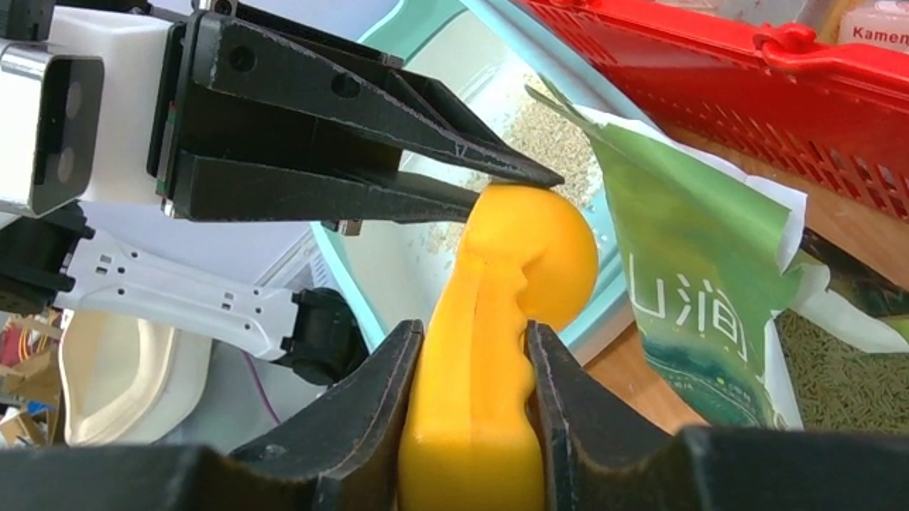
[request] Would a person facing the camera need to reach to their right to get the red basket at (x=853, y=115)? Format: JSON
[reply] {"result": "no"}
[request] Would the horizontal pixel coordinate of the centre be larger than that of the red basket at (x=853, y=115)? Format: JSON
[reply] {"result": "no"}
